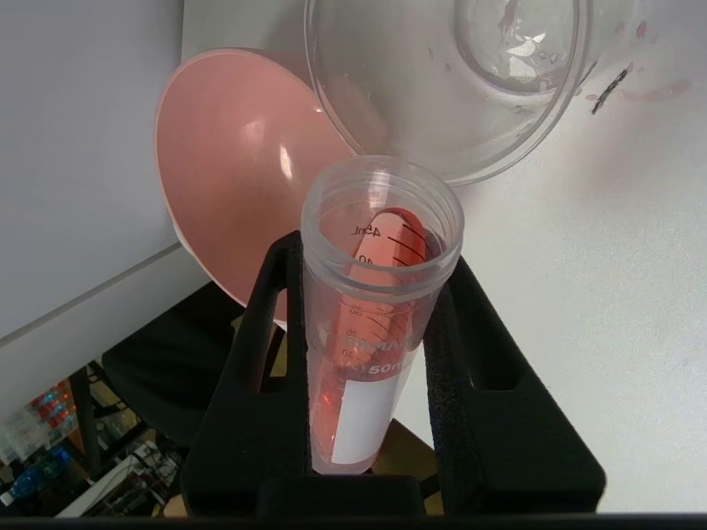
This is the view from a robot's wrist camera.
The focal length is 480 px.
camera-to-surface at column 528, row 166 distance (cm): 24.0
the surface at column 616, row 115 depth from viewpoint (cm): 20.9
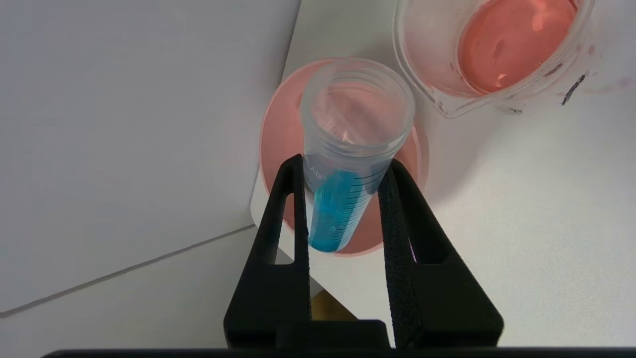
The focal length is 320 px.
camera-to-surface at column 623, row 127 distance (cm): 19.4
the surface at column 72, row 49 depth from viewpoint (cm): 20.9
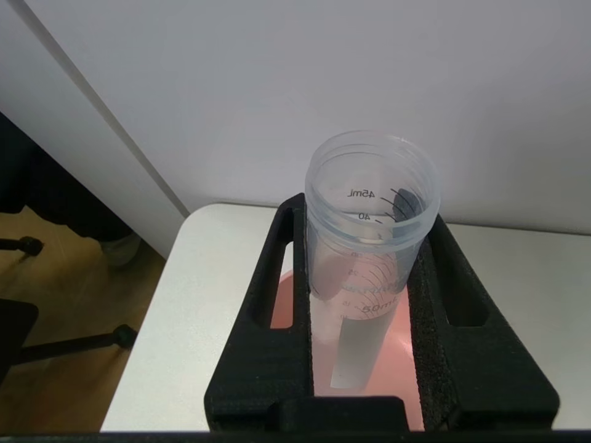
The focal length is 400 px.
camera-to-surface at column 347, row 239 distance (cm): 9.5
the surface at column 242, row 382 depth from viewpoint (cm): 7.0
